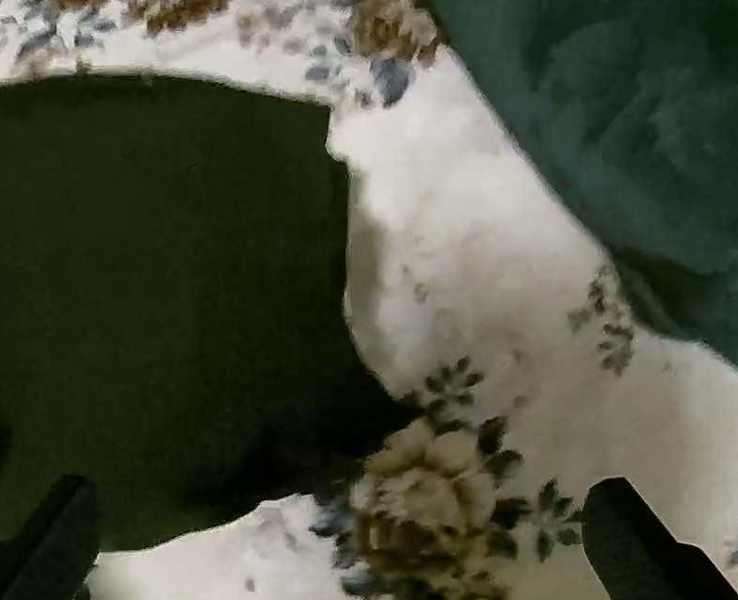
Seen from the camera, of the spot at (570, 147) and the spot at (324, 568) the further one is the spot at (570, 147).
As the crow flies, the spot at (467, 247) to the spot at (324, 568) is 260 mm.
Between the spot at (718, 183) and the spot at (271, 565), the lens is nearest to the spot at (271, 565).
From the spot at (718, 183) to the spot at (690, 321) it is 117 mm.
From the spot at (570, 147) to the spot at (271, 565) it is 390 mm.
